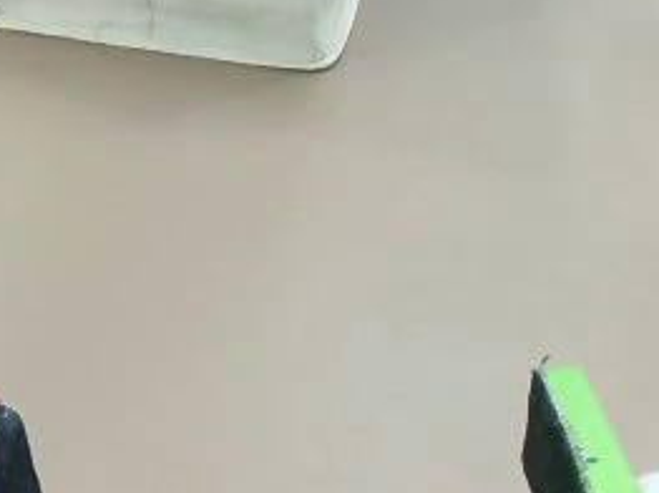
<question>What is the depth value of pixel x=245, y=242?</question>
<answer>It's about 554 millimetres away.</answer>
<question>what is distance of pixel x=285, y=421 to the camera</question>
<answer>Somewhere near 501 millimetres.</answer>
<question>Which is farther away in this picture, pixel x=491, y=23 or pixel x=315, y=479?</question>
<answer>It would be pixel x=491, y=23.</answer>
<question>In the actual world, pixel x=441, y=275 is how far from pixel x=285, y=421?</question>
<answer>Approximately 129 millimetres.</answer>
